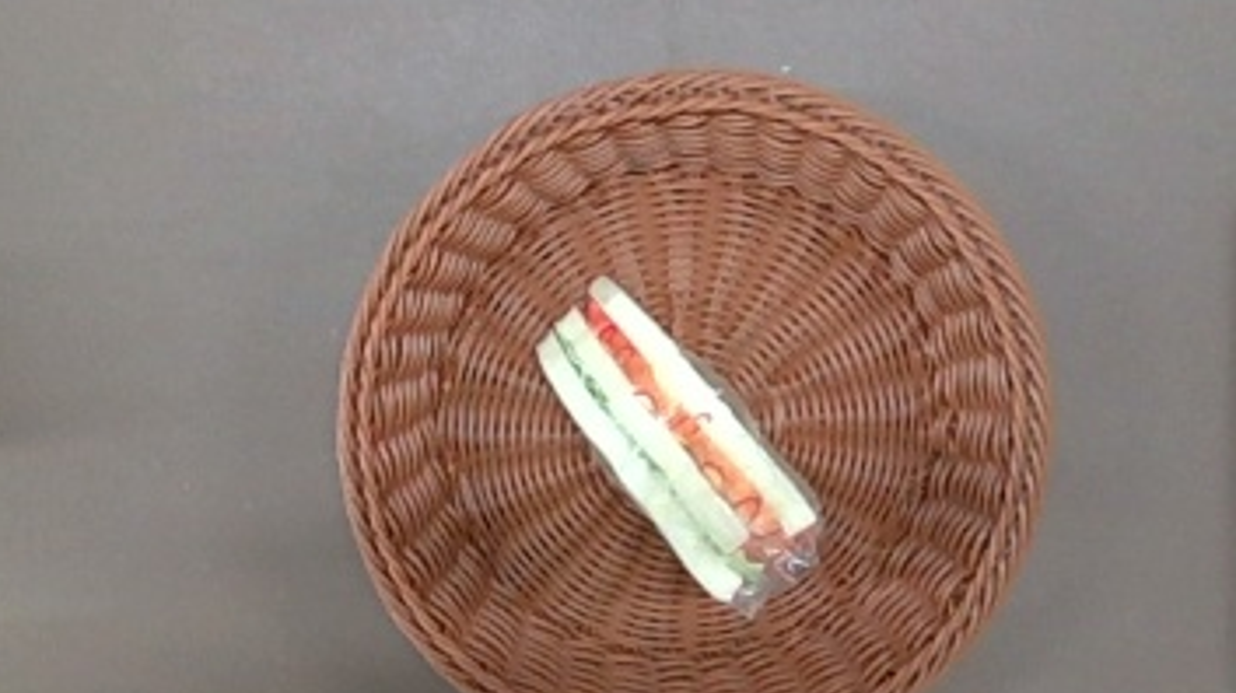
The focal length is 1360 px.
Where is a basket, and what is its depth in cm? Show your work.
Location: (695, 677)
Endpoints: (341, 420), (1048, 420)
Size in the image = 1048 - 341 = 707 px
True size ≈ 29.1 cm
Distance = focal length * true size / size in the image = 1360 * 29.1 / 707 = 56.0 cm
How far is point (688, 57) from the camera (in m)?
0.586
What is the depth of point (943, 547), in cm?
59.0
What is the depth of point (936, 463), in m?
0.598
